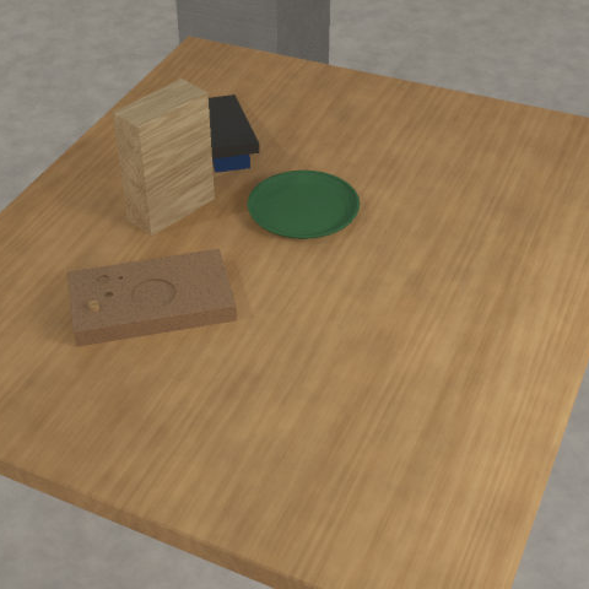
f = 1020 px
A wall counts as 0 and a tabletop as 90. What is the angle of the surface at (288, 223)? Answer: about 90 degrees
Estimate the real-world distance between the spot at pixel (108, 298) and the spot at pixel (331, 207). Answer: about 0.316m
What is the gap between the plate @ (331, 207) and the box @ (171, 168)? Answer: about 0.045m
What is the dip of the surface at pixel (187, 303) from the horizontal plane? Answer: about 0 degrees
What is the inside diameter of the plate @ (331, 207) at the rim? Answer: about 0.132m
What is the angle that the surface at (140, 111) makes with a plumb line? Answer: about 90 degrees
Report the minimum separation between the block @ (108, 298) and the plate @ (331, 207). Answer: about 0.071m
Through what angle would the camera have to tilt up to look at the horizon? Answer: about 42 degrees
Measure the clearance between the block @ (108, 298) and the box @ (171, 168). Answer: about 0.070m
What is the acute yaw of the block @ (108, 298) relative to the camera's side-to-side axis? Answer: about 14 degrees
